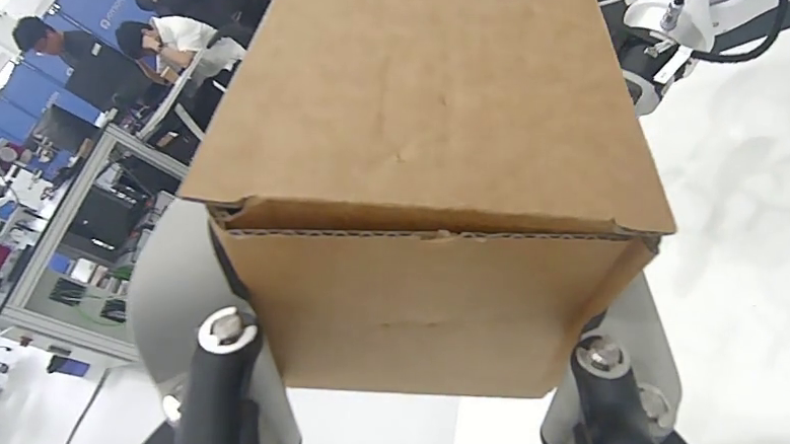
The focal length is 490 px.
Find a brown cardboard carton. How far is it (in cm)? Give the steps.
Position in the image: (425, 173)
Opposite edges: (189, 172), (666, 200)
Span in pixels = √((666 - 189)² + (200 - 172)²) = 478 px
True span ≈ 8.2 cm
Distance = focal length · true span / span in pixels = 490 · 8.2 / 478 = 8.4 cm
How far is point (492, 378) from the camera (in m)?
0.127
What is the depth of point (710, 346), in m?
0.469
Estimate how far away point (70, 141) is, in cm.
311.4
